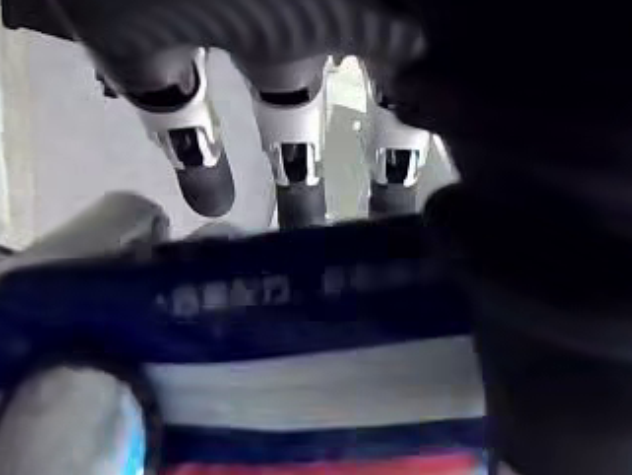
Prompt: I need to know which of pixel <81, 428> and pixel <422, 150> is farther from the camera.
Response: Pixel <422, 150>

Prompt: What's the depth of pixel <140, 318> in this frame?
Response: 11.6 centimeters

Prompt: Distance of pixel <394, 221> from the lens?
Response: 11.3 centimeters

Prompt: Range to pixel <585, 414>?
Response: 6.6 centimeters

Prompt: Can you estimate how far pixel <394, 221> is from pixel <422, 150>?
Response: 8.3 centimeters

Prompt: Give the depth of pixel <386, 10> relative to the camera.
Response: 7.9 centimeters

